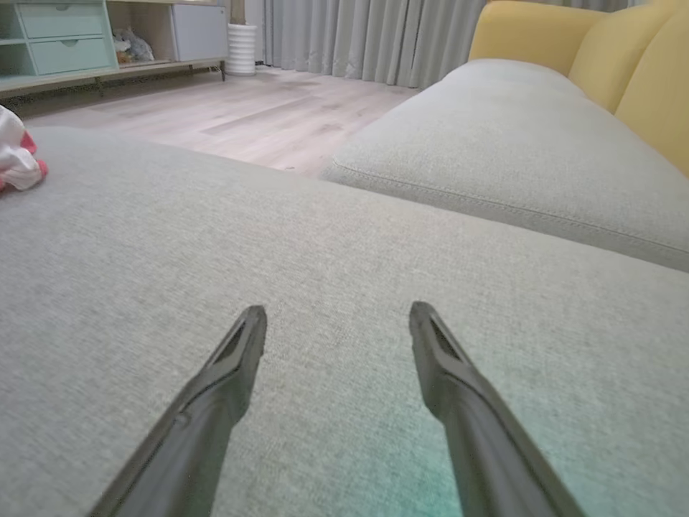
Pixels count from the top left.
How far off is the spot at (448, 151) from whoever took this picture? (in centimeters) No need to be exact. 51 cm
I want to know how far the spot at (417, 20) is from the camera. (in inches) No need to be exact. 123 in
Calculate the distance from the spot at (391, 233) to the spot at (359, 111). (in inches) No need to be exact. 91 in
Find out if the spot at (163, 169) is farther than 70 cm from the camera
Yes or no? no
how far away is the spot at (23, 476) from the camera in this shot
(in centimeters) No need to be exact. 9 cm
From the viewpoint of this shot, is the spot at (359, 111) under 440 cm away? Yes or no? yes
